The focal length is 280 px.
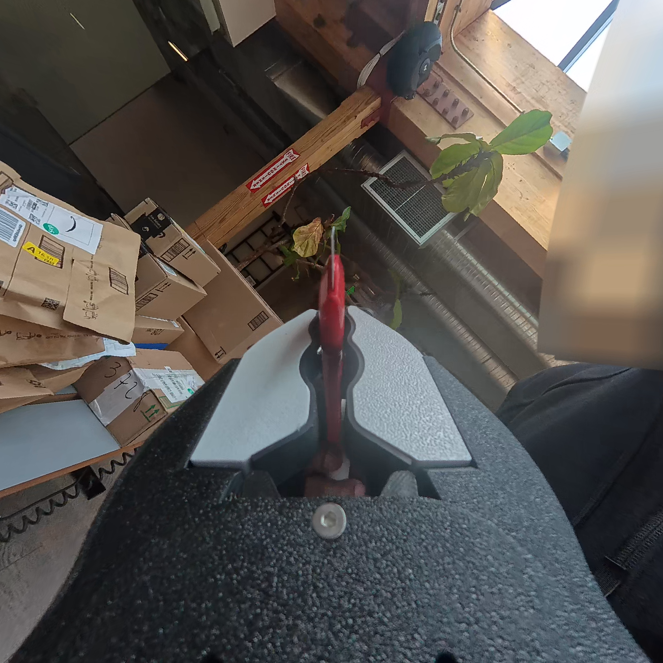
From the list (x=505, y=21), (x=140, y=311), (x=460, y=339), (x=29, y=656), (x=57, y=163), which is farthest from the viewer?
(x=460, y=339)

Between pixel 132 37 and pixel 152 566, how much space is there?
315.9 centimetres

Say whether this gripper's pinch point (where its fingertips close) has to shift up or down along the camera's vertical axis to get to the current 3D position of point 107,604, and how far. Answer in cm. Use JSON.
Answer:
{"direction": "down", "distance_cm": 4.9}

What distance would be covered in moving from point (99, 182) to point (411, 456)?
619.9 centimetres

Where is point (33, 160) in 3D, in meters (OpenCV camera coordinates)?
(-0.955, -0.548, 0.891)

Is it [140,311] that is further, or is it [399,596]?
[140,311]

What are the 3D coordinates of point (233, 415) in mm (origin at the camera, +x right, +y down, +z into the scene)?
(-26, 22, 74)

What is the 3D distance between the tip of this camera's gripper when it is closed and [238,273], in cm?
110.3

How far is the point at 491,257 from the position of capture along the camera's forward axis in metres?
2.370

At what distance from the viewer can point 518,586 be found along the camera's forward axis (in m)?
0.042

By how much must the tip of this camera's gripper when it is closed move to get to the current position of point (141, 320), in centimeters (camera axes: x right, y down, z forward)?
(-53.2, -2.2, 63.6)

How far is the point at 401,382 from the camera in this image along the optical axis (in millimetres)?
84

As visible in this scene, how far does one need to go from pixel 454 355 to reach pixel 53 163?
380.6cm

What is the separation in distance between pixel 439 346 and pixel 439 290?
1.261 m

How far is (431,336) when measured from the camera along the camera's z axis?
3806 mm

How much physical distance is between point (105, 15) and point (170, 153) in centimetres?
316.4

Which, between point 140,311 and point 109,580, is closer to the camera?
point 109,580

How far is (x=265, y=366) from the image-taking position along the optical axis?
0.090m

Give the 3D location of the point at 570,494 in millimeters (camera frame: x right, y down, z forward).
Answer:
(191, 131, 223)

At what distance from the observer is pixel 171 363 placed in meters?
0.886

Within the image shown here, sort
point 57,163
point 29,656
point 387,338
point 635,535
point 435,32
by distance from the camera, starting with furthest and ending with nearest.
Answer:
point 435,32 > point 57,163 > point 635,535 > point 387,338 > point 29,656

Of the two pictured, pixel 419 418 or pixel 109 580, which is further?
pixel 419 418

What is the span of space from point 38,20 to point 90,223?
2220 mm

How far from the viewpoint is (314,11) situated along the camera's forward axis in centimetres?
220.6

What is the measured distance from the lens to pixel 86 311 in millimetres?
501

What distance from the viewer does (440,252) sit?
2383 millimetres

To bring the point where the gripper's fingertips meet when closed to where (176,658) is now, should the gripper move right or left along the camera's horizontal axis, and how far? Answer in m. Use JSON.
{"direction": "left", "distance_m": 0.020}
